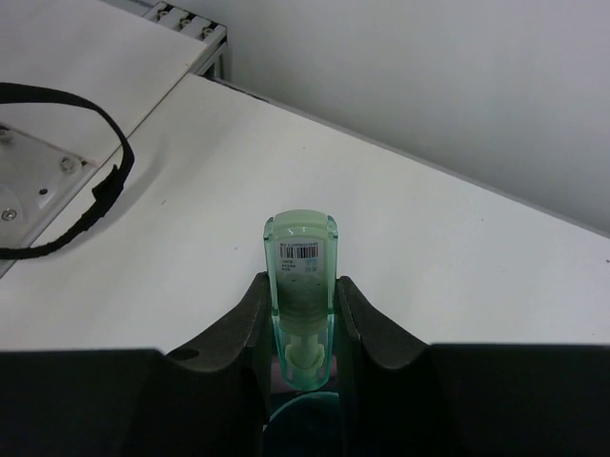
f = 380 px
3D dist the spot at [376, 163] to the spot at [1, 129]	34.7 centimeters
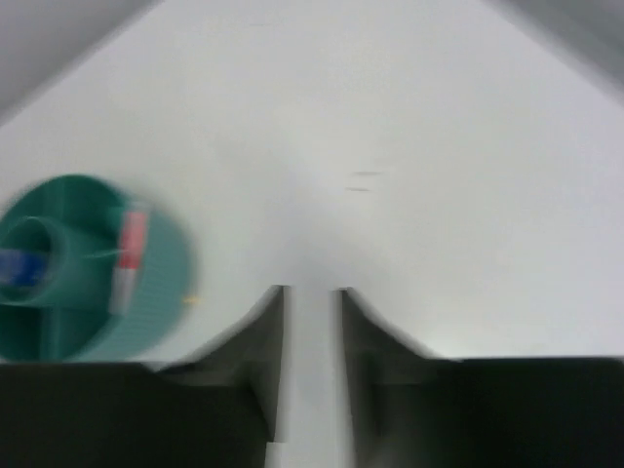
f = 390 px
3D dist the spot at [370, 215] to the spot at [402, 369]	27.8 centimeters
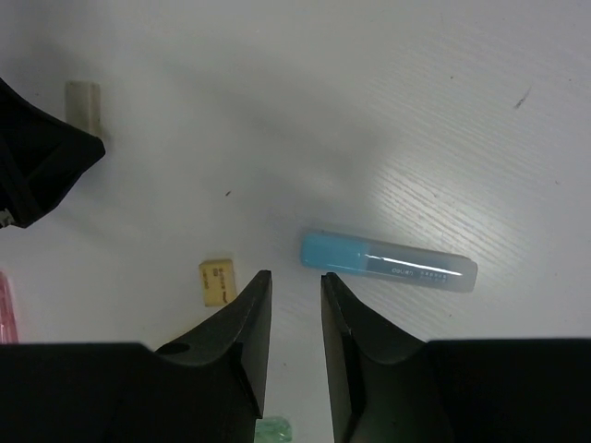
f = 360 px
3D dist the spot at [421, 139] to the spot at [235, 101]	13.0 centimeters
